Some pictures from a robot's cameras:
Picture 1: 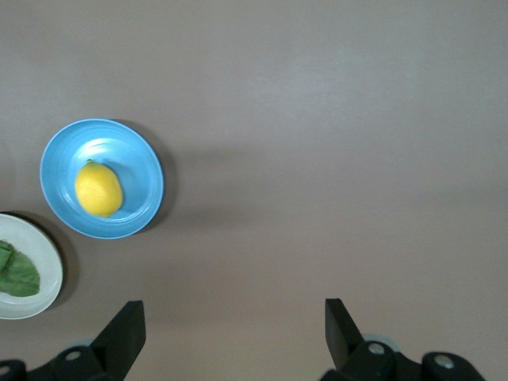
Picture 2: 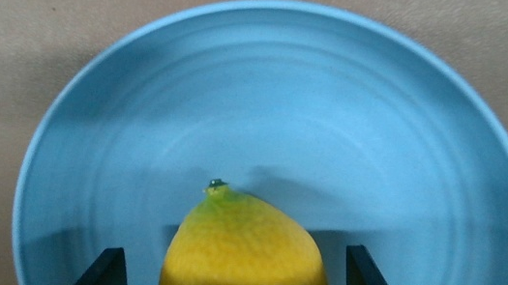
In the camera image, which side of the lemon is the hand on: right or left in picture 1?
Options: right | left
right
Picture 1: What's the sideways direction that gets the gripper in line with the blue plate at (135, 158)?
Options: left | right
left
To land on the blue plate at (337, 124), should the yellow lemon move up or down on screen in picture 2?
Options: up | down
up
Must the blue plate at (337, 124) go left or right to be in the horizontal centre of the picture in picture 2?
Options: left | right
left
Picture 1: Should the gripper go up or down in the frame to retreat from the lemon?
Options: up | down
down
